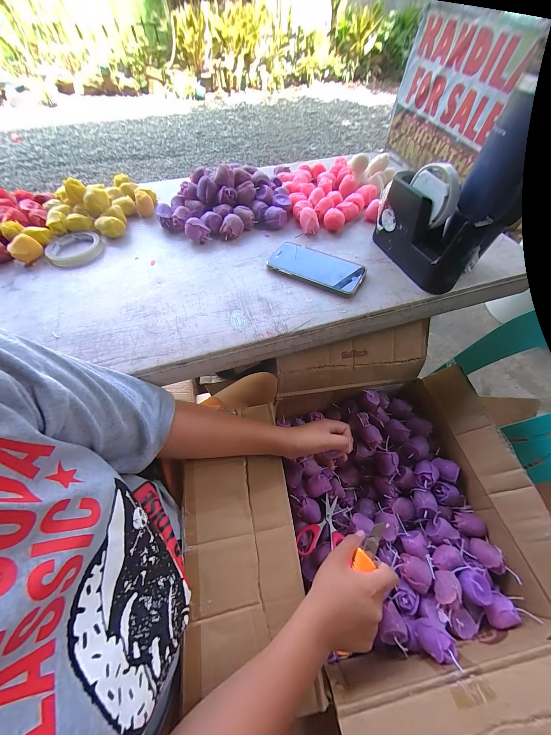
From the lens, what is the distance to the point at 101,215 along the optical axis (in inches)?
18.40

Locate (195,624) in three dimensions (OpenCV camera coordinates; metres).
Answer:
(-0.097, 0.313, 0.303)

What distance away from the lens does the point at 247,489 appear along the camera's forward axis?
389 millimetres

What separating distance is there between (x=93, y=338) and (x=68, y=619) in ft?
0.982

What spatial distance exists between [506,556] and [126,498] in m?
0.536

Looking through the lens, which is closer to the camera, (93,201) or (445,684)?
(445,684)

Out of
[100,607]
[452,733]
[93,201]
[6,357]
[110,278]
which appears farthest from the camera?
[93,201]

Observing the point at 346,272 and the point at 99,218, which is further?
the point at 99,218

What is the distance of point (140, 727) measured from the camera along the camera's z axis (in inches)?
7.39

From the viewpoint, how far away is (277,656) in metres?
0.270

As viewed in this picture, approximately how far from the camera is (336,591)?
0.986ft

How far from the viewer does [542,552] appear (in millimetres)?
342

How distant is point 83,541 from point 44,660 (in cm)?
6.2

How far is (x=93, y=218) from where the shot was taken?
0.476m

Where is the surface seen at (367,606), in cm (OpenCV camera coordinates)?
(10.6, 27.7, 28.7)

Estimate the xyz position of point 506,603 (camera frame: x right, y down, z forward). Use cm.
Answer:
(32.5, 33.1, 34.9)

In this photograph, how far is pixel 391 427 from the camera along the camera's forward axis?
0.482m

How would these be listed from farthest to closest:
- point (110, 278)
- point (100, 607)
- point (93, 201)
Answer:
point (93, 201), point (110, 278), point (100, 607)

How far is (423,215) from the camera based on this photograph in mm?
380

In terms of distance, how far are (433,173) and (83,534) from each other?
588mm

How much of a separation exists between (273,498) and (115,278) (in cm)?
43.7

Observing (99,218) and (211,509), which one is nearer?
(211,509)

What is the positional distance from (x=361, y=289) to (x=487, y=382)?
1.091 m
